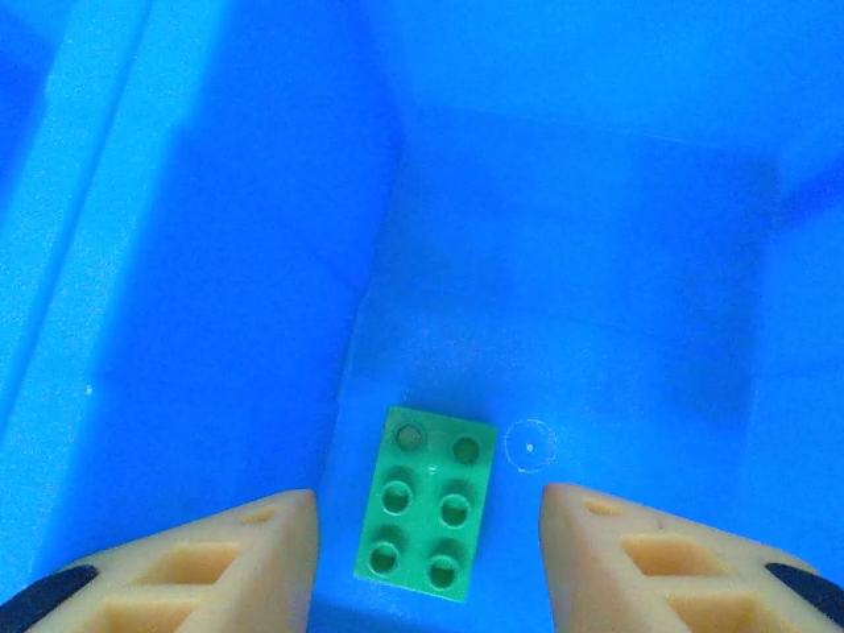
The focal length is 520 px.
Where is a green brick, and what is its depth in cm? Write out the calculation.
Pixel: (435, 458)
Endpoints: (409, 588), (443, 417)
Span in the image = √((443 − 409)² + (588 − 417)²) = 174 px
Real span ≈ 5.0 cm
Depth = focal length × real span ÷ span in the image = 520 × 5.0 ÷ 174 = 14.9 cm
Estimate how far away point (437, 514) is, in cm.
15.2
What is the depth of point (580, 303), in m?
0.169
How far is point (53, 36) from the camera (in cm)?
18.0
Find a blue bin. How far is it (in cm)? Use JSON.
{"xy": [546, 223], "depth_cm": 17.4}
